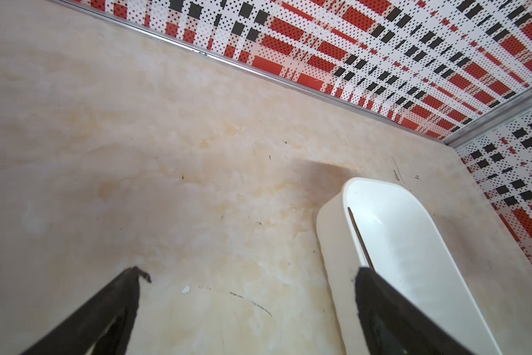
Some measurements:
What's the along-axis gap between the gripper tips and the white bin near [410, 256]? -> About 15.1 centimetres.
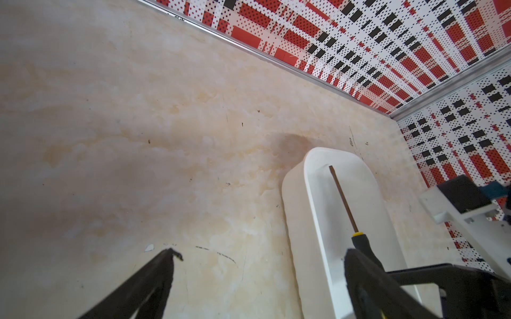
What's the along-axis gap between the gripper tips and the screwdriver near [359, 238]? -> About 9.6 centimetres.
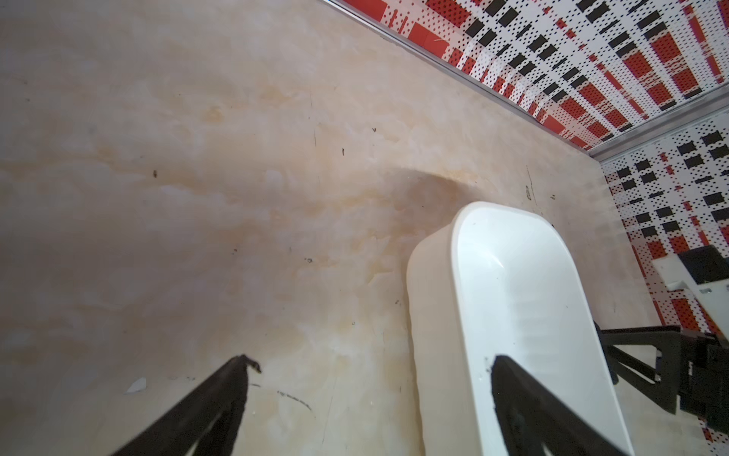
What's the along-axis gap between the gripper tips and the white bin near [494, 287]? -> About 14.7 centimetres.
